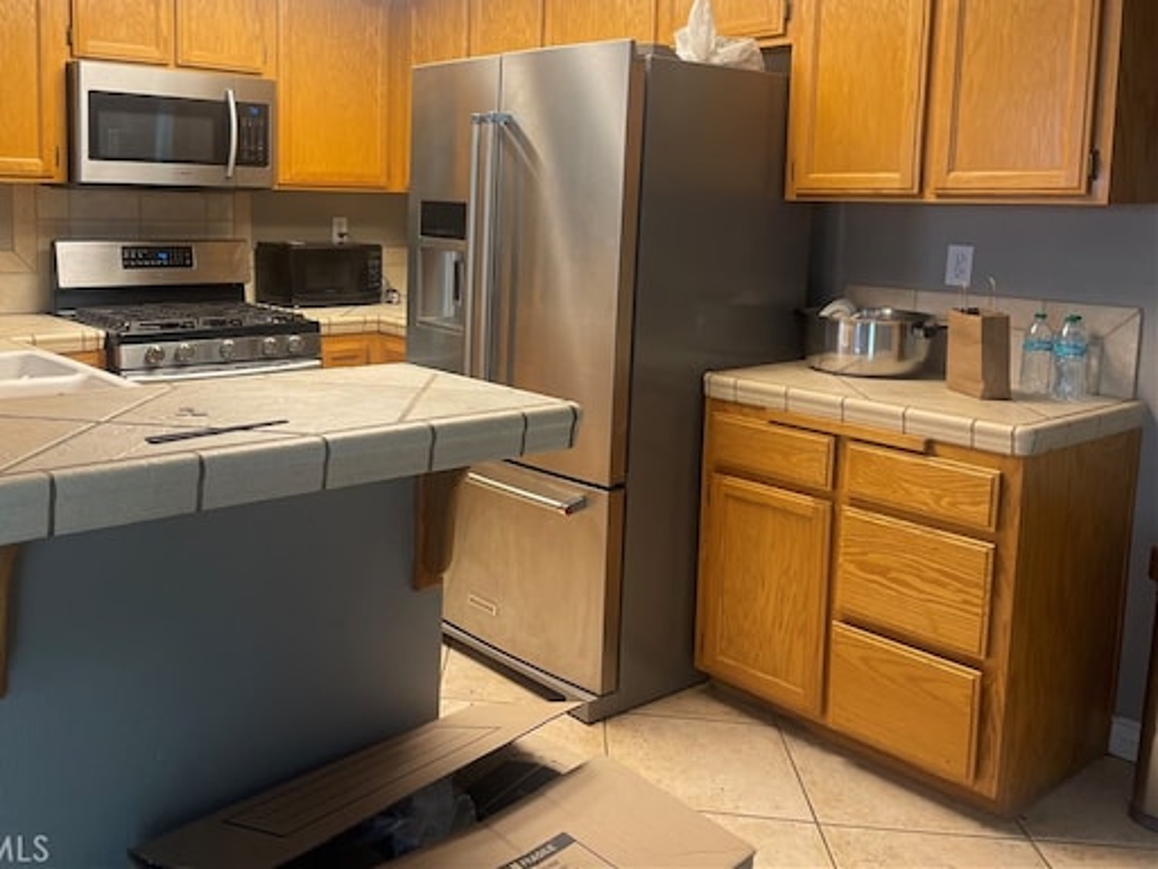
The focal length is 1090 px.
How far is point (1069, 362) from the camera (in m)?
2.684
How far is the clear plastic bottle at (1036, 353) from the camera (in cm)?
275.0
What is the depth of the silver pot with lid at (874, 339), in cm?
282.9
